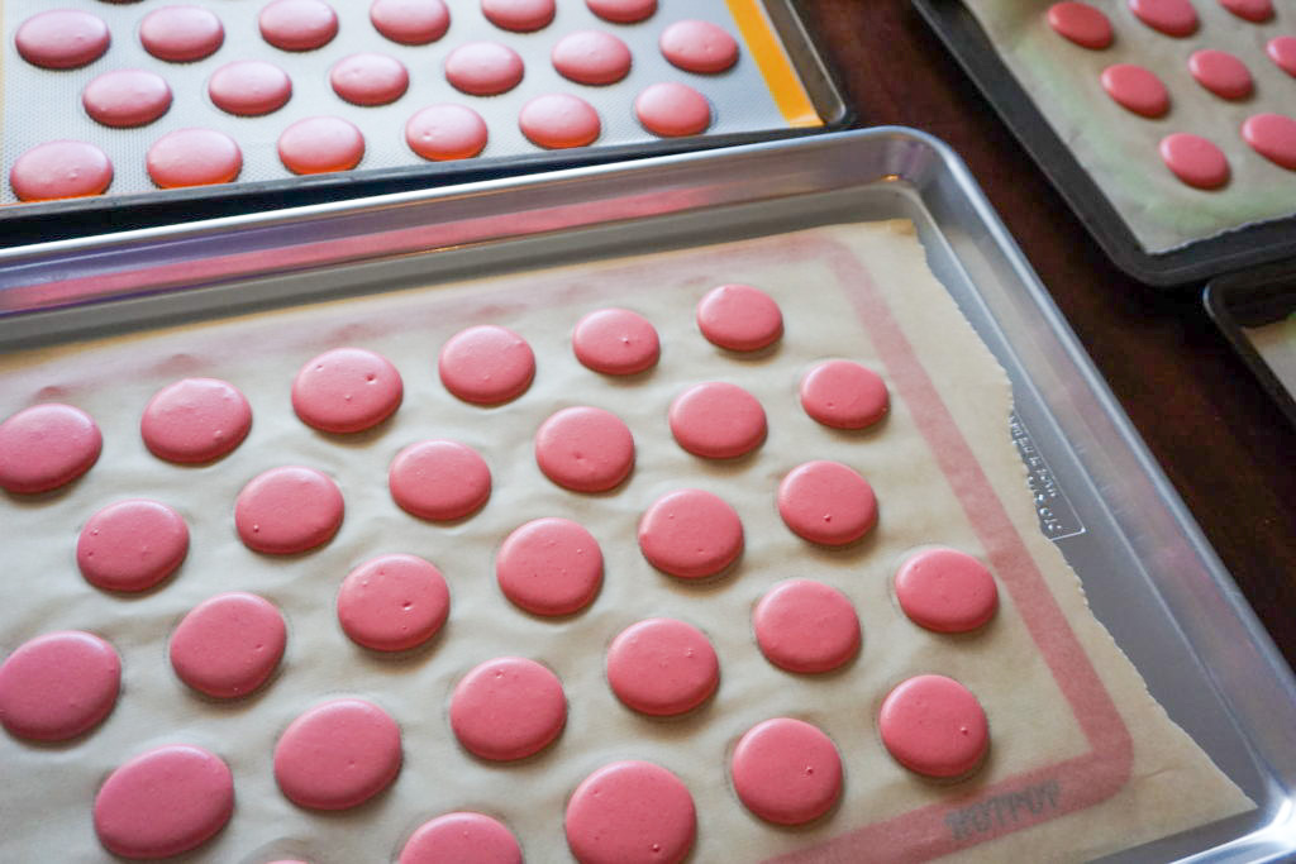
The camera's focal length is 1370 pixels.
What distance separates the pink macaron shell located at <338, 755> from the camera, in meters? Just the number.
0.397
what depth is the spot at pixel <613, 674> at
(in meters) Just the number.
0.423
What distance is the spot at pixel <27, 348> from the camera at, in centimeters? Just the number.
46.0
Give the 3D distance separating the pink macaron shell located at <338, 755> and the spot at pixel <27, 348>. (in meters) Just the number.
0.182
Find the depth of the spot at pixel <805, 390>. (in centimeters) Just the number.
49.1
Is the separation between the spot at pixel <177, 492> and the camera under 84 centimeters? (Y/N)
Y
